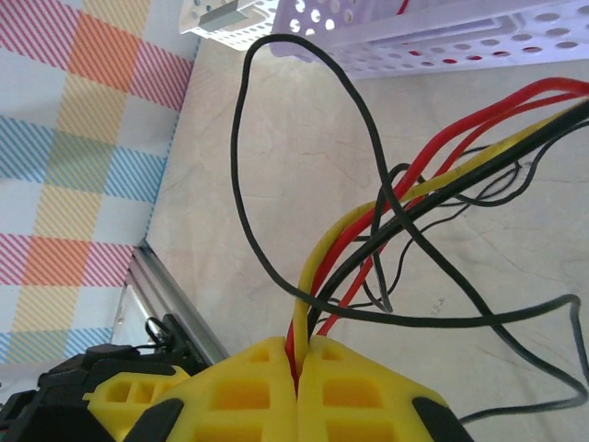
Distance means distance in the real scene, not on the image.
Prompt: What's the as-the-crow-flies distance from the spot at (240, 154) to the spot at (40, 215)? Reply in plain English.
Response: Around 37.2 centimeters, point to point.

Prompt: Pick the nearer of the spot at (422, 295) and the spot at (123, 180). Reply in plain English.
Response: The spot at (422, 295) is closer to the camera.

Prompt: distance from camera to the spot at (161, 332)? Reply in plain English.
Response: The depth is 50.6 centimeters.

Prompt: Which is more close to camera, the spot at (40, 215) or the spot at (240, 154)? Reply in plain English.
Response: The spot at (240, 154) is in front.

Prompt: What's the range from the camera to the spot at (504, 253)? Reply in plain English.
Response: The spot at (504, 253) sits about 20.2 centimeters away.

